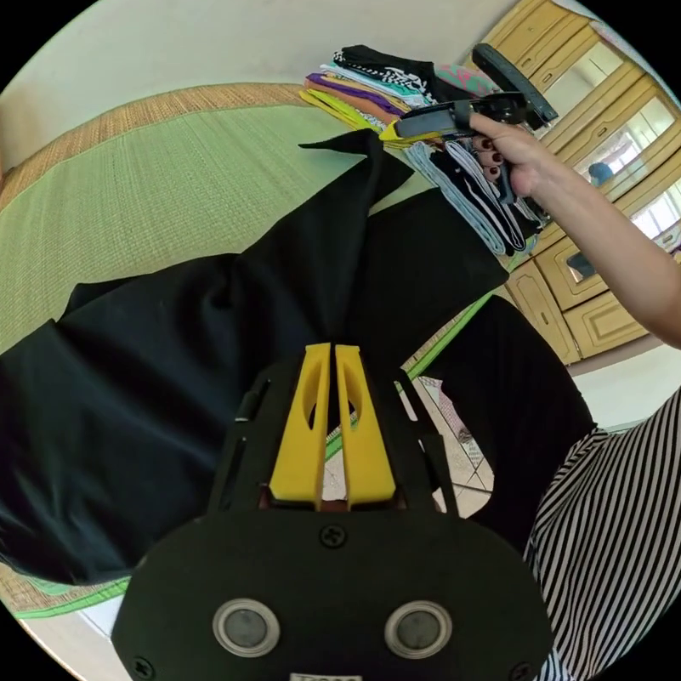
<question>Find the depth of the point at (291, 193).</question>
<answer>approximately 14.1 in</answer>
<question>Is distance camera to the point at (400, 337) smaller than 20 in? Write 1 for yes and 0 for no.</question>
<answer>1</answer>
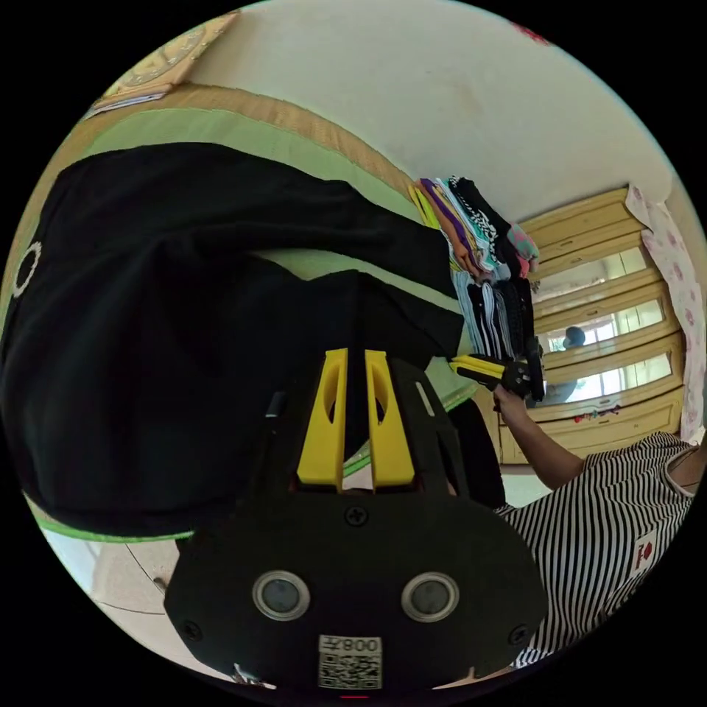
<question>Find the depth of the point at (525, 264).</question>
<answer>approximately 34.5 in</answer>
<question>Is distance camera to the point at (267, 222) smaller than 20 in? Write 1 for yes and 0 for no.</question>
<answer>1</answer>
